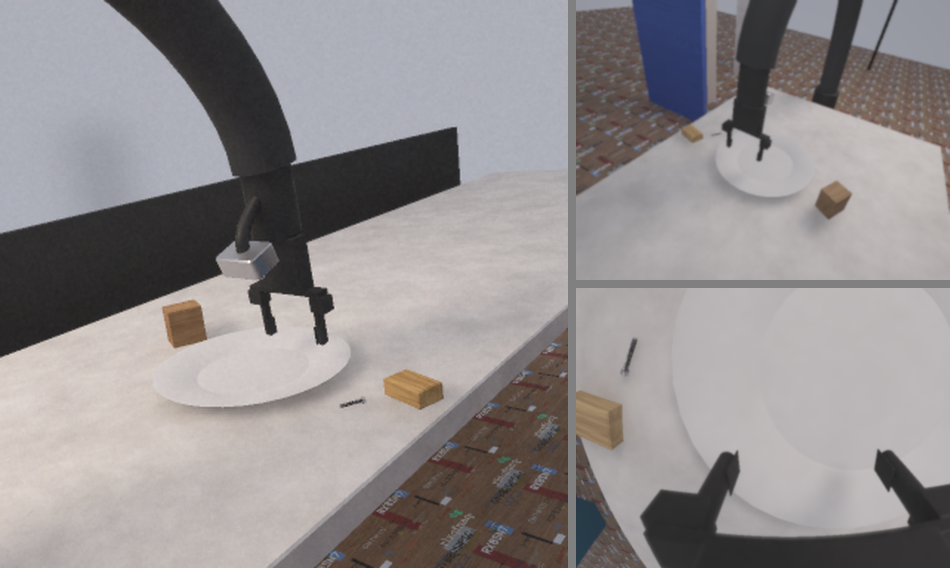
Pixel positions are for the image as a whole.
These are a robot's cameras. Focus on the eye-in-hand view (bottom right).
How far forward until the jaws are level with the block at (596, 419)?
14 millimeters
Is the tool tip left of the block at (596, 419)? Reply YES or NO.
NO
